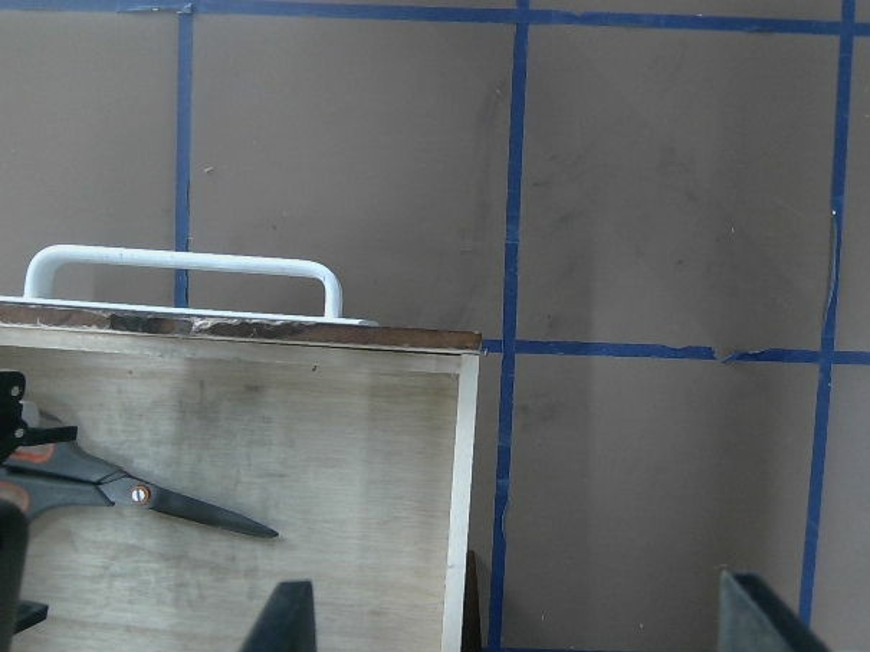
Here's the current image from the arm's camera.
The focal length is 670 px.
The forward offset of the scissors located at (x=46, y=475) from the gripper's fingertips along the gripper's axis is twenty-one centimetres.
Relative to the jaws, the side-to-side position of the white handle located at (x=52, y=258) is twenty-three centimetres left.
Measured along the approach axis, the fingertips are short of the white handle located at (x=52, y=258) by twenty centimetres.
The lateral move that lines the hand up with the scissors located at (x=46, y=475) is twenty-five centimetres left.
